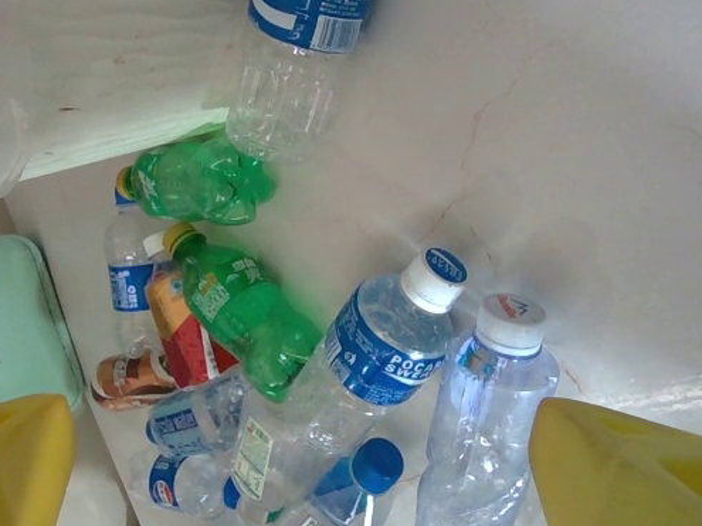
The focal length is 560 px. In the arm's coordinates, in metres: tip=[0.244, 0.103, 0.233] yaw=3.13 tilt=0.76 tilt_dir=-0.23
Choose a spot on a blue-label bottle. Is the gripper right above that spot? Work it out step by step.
Blue-label bottle: at (390, 345)
Where the gripper would land: (637, 187)
Offset right in the picture ≈ -0.088 m
Offset up in the picture ≈ -0.091 m
Picture right, in the arm's axes = (cos(yaw), sin(yaw)) = (cos(3.13), sin(3.13)) = (-1.000, 0.012)
Picture up, in the arm's axes = (-sin(yaw), cos(yaw)) = (-0.012, -1.000)
Move = offset right * picture right + offset up * picture up = -0.088 * (-1.000, 0.012) + (-0.091) * (-0.012, -1.000) = (0.089, 0.090) m
Goal = tip + move = (0.244, 0.103) + (0.089, 0.090) = (0.333, 0.193) m
Length of the move = sqrt(0.089^2 + 0.090^2) = 0.127 m
Lined up (within 0.02 m)? 0.127 >= 0.02, so no
